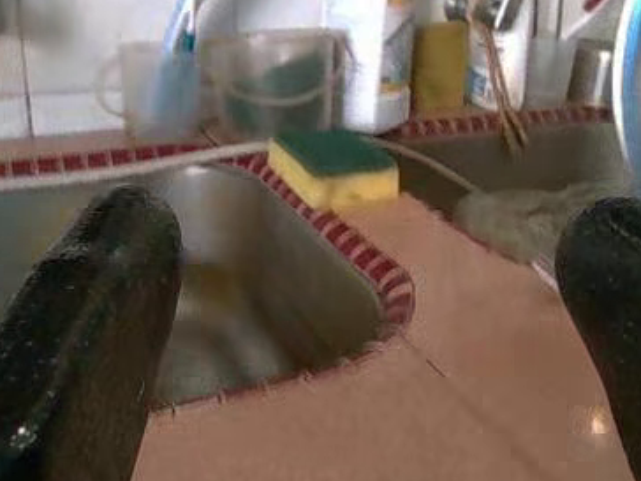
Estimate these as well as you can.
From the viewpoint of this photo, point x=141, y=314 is 3 inches away.
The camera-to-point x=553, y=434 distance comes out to 11 inches.
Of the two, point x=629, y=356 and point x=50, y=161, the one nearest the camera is point x=629, y=356.
